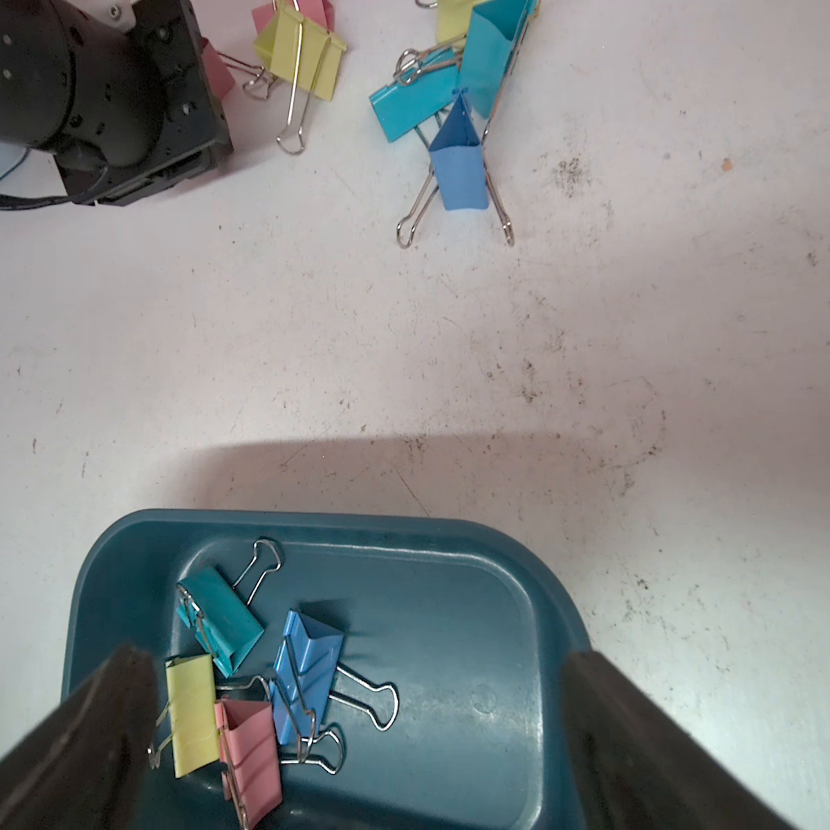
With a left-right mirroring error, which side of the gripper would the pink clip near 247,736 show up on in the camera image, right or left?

right

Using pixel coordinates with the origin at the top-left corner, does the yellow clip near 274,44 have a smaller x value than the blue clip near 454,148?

yes

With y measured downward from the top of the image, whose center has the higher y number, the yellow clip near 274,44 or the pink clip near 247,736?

the pink clip

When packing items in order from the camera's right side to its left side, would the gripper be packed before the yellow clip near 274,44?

yes

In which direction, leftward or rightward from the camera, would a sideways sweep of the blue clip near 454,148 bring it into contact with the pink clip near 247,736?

leftward

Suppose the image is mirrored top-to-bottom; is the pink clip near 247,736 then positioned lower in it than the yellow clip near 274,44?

no

